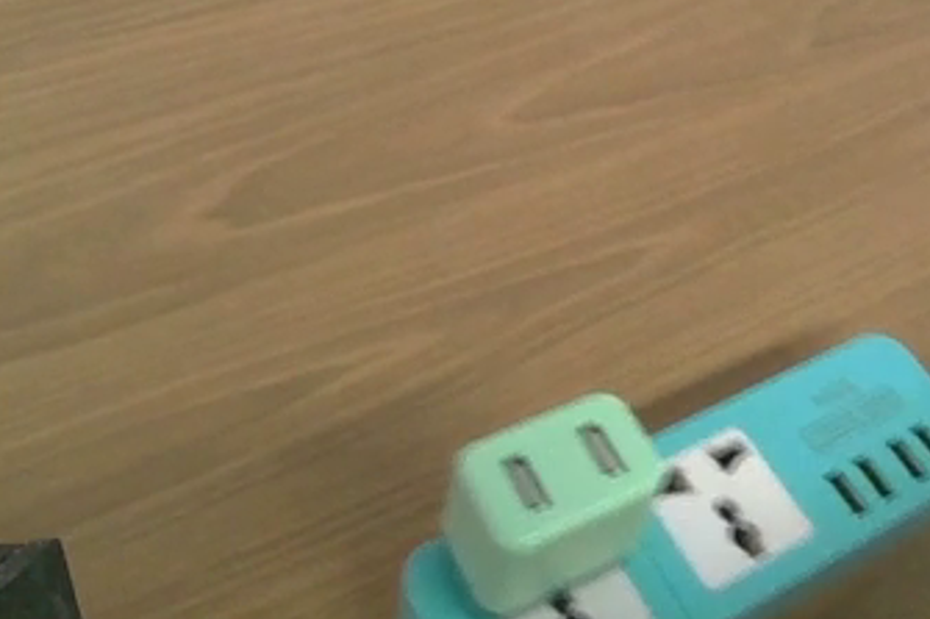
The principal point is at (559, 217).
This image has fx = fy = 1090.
Could you estimate how far the teal power strip is from the gripper's fingertips in each direction? Please give signed x, y, z in mm, where the axes are x right, y down, z forward. (71, 29, 192)
How is the plug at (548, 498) positioned relative to the gripper's fingertips? Answer with x, y, z in mm, where the camera axes are x right, y down, z forward. (-3, 22, 124)
